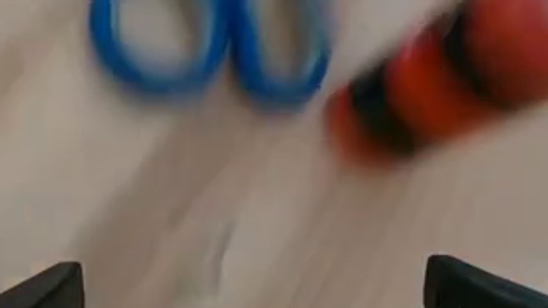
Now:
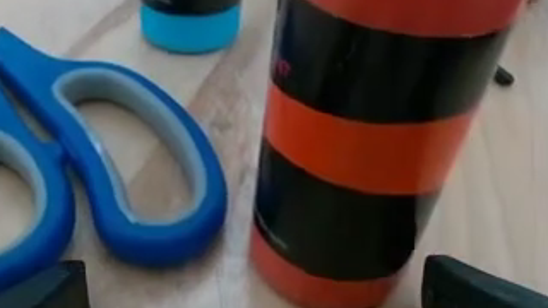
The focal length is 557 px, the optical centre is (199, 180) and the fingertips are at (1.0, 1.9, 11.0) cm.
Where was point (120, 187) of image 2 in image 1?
[260, 41]
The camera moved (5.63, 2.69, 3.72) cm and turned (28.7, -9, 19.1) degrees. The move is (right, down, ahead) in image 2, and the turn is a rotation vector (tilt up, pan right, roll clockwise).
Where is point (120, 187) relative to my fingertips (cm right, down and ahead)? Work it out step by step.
In image 1: (260, 41)
Lens distortion: small
Corrected for the turn = (260, 41) rotated by (-28.7, 9, -19.1) degrees = (347, 293)
Disparity in x = 347 - 120 = 227 px
Pixels from centre = 347 - 199 = 148 px
Depth = (focal length * move right - pixels from centre * move ahead) / disparity = (557 * 5.63 - 148 * 3.72) / 227 = (3135.91 - 550.56) / 227 = 2585.35 / 227 = 11.4 cm
Right of the camera = (x - centre x) * depth / focal length = (120 - 199) * 11.4 / 557 = -1.6 cm
Down from the camera = (y - centre y) * depth / focal length = (187 - 180) * 11.4 / 557 = 0.1 cm
Offset = (right, down, depth) - fingertips = (-1.6, 0.1, 11.4) - (1.0, 1.9, 11.0) = (-2.6, -1.8, 0.4) cm
Between the fingers? maybe
